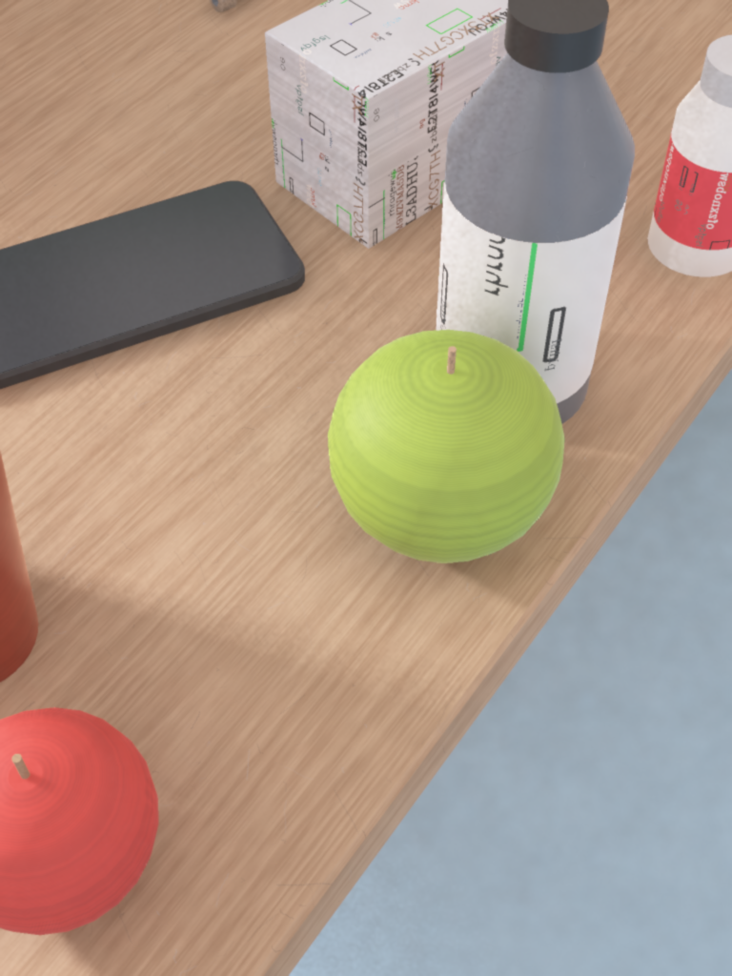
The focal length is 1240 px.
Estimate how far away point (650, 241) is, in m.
0.54
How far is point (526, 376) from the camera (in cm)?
40.5
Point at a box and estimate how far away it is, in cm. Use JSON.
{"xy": [376, 103], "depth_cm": 48.7}
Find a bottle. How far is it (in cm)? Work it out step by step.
Position in the image: (538, 196)
Endpoints: (444, 185), (622, 219)
Apparent size = sqrt((622 - 444)**2 + (219 - 185)**2) = 181 px
Real size ~ 6.0 cm
Depth = focal length * real size / apparent size = 1240 * 6.0 / 181 = 41.1 cm
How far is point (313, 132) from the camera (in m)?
0.53
